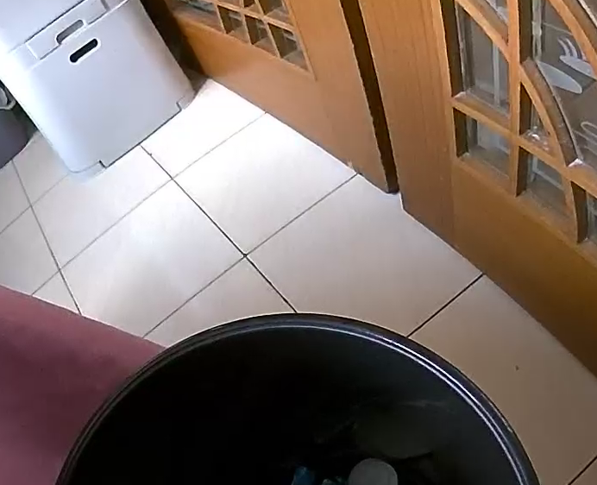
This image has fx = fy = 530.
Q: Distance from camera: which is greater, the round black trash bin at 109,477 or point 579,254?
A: Point 579,254
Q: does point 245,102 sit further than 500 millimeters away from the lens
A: Yes
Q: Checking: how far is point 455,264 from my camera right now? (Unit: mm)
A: Approx. 773 millimeters
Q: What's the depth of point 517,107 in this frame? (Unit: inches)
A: Approx. 18.7 inches
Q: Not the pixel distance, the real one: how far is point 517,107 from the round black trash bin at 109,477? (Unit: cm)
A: Approx. 46.3 centimeters
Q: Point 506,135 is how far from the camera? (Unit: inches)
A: Approx. 20.2 inches
